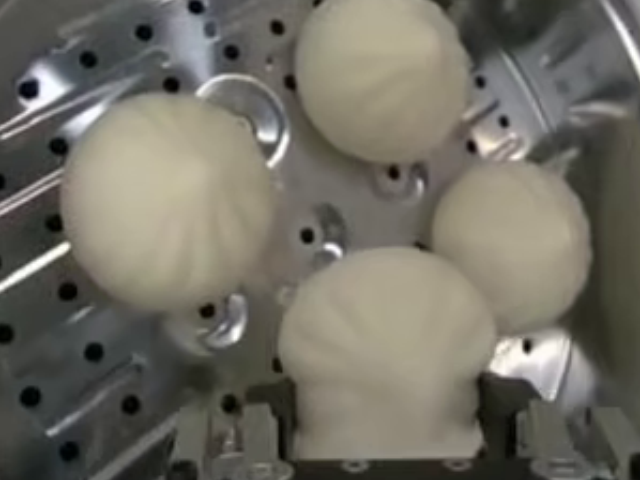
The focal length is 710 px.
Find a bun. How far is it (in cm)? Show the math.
Location: (388, 343)
Edges: (279, 353), (491, 353)
Apparent size = 491 - 279 = 212 px
Actual size ≈ 6.8 cm
Depth = focal length · actual size / apparent size = 710 · 6.8 / 212 = 22.8 cm
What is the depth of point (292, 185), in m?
0.30
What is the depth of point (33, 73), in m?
0.26
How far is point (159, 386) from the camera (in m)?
0.26
